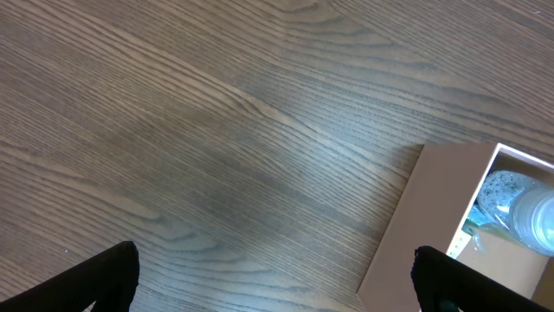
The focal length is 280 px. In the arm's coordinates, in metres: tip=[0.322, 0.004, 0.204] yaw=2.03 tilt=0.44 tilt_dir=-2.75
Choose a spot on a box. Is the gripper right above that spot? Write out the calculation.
Box: at (453, 165)
Where the gripper would land: (271, 184)
Gap right in the image ~ 0.161 m
Gap up in the image ~ 0.025 m
Image right, in the arm's axes = (cos(yaw), sin(yaw)) = (cos(2.03), sin(2.03)) = (-0.443, 0.896)
Image up, in the arm's axes = (-sin(yaw), cos(yaw)) = (-0.896, -0.443)
Move = gap right * image right + gap up * image up = 0.161 * (-0.443, 0.896) + 0.025 * (-0.896, -0.443) = (-0.094, 0.133) m
New position = tip + move = (0.322, 0.004) + (-0.094, 0.133) = (0.228, 0.137) m
Length of the move = sqrt((-0.094)**2 + 0.133**2) = 0.163 m
Lined up (within 0.02 m)? 0.163 >= 0.02, so no
